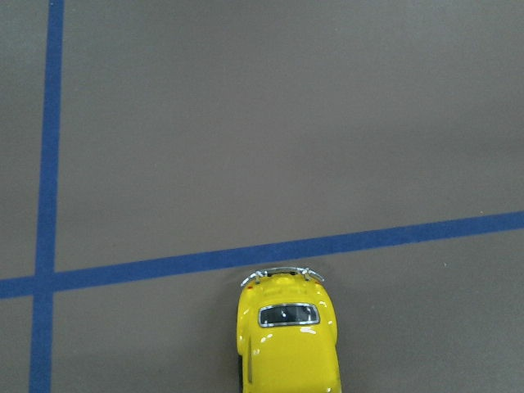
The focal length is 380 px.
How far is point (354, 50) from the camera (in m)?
0.25
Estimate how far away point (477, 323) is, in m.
0.19
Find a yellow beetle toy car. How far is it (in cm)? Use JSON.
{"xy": [286, 319], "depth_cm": 16.2}
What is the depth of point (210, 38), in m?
0.25
